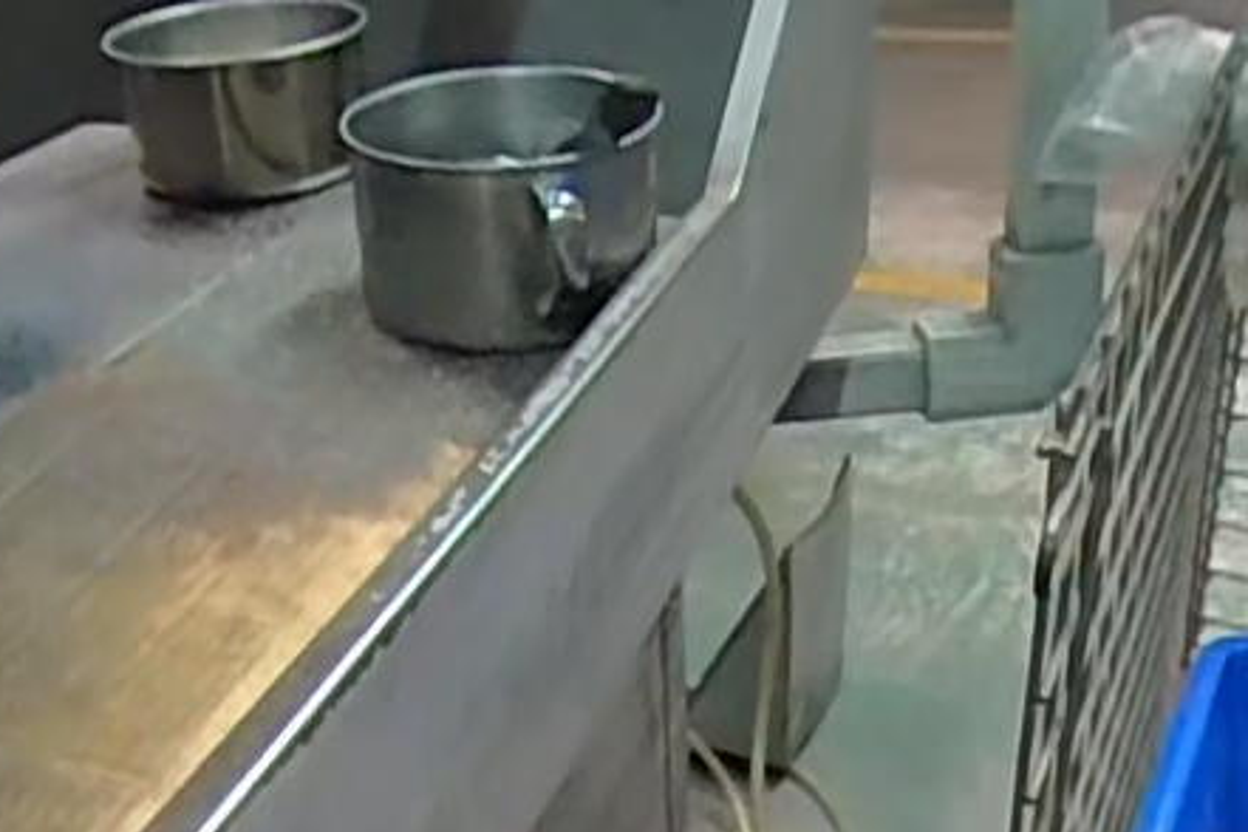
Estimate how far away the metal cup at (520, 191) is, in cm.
69.6
